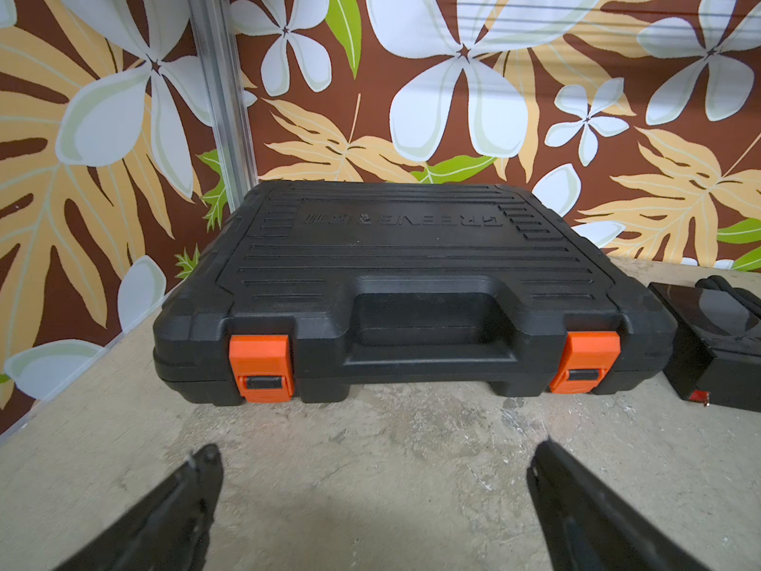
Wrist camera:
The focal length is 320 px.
For the next grasp on the ribbed black plastic case at x=405, y=276, shift left or shift right? Reply in plain English.
Compared with the jaws, the ribbed black plastic case at x=405, y=276 is off to the right.
How far away along the pointing direction is the ribbed black plastic case at x=405, y=276 from the gripper fingertips? Reply in plain English.
The approach depth from the fingertips to the ribbed black plastic case at x=405, y=276 is about 15.7 centimeters.
